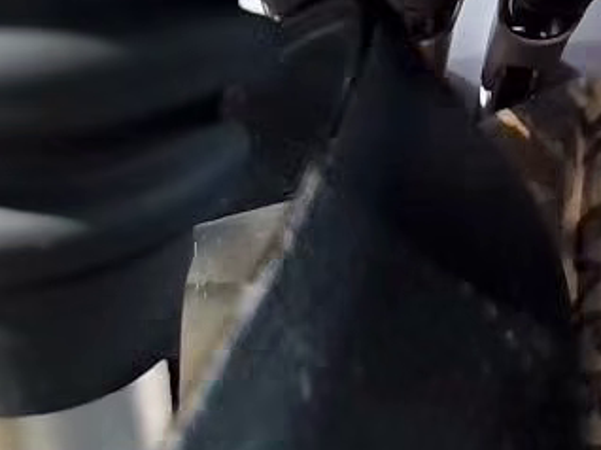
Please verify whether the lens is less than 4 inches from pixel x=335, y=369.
Yes.
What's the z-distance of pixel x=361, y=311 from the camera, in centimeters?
7.5 centimeters.
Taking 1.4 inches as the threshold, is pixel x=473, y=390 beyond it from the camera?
Yes.
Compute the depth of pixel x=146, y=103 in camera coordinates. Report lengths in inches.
2.2 inches.
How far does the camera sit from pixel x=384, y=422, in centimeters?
6.6 centimeters.
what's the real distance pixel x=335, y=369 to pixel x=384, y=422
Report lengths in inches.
0.3 inches.
